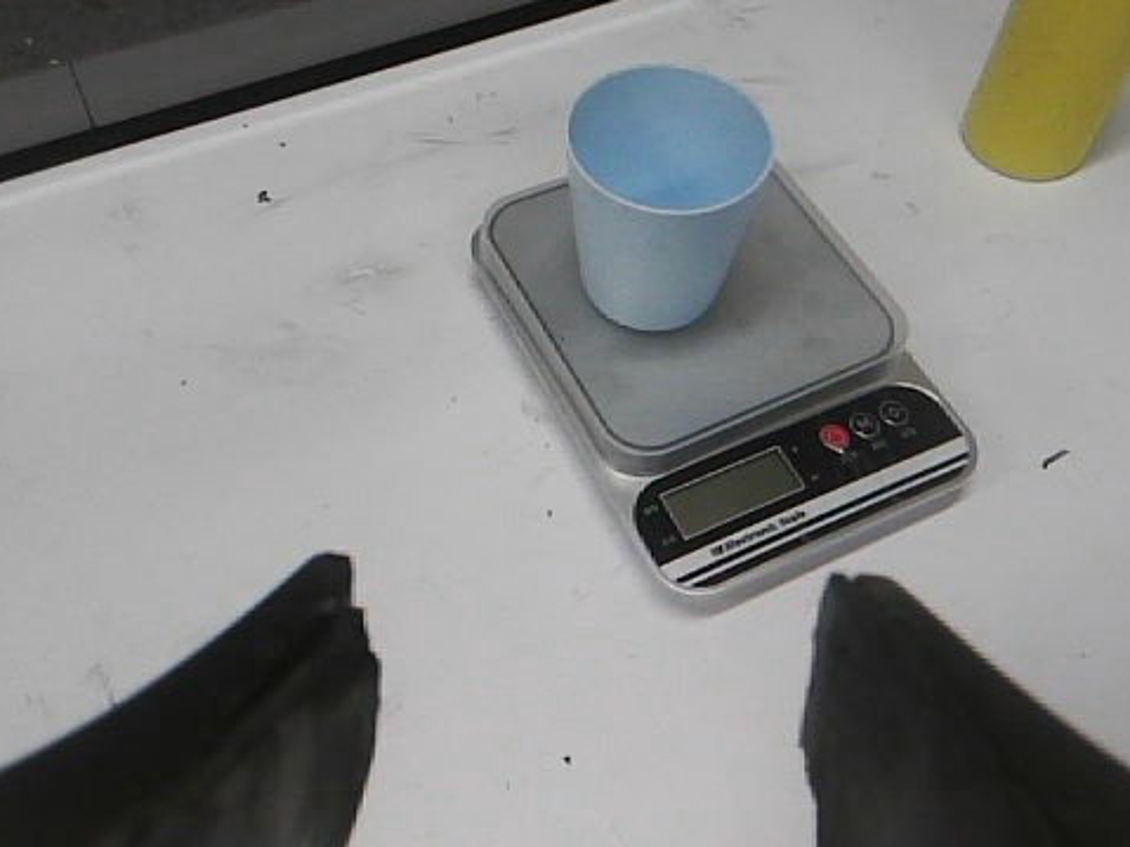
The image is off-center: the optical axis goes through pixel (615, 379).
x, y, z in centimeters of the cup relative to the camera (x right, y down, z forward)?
(2.1, -9.1, 45.5)
